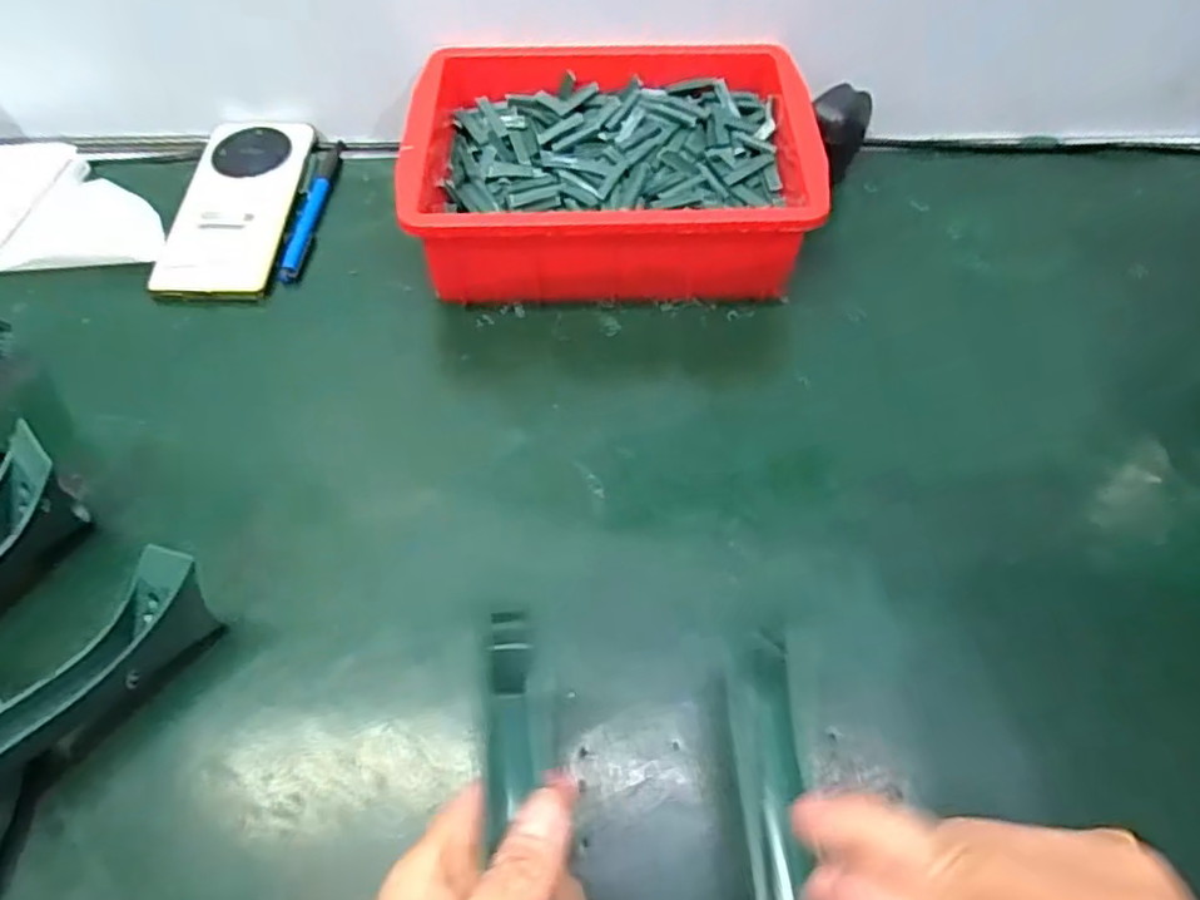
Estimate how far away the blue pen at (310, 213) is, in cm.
52.6
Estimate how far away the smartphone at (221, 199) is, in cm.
51.7
